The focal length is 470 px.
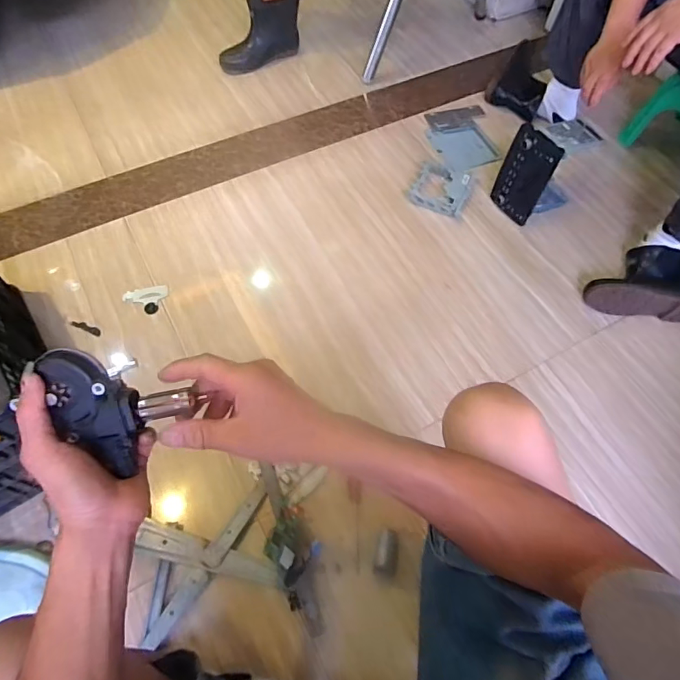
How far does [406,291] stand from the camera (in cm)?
103.5

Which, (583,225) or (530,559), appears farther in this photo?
(583,225)

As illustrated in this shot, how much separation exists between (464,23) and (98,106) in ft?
3.626

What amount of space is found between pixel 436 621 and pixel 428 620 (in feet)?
0.062

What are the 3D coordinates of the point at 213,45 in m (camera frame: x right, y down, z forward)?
(-0.383, -0.891, 1.429)

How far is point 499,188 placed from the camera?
1.103 m

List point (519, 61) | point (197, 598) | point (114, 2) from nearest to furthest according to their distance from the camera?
1. point (197, 598)
2. point (519, 61)
3. point (114, 2)

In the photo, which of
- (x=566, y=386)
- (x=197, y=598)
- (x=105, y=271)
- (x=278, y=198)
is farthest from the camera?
(x=278, y=198)

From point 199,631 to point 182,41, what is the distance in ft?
5.070

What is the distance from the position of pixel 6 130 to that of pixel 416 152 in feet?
3.521

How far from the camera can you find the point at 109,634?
337 mm

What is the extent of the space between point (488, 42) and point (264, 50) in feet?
2.205

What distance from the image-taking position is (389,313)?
39.67 inches

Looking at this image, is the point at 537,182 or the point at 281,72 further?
the point at 281,72

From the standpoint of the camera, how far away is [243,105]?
127.8cm

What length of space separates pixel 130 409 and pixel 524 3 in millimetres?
1673

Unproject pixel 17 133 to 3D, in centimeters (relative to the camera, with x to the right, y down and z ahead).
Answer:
(-84.6, -54.2, 124.1)

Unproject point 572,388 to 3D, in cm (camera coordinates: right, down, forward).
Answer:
(45.1, 9.4, 91.9)

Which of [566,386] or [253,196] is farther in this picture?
[253,196]

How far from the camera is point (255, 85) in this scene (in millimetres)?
1321

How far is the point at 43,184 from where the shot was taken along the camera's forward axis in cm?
115.6

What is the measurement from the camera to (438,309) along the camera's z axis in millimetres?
1019

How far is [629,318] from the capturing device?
1004 millimetres
